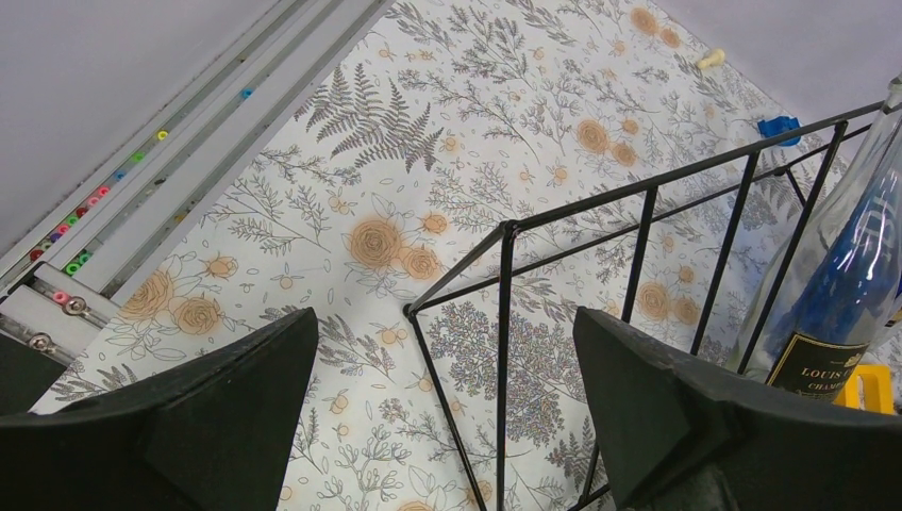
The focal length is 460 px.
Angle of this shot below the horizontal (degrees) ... 66 deg
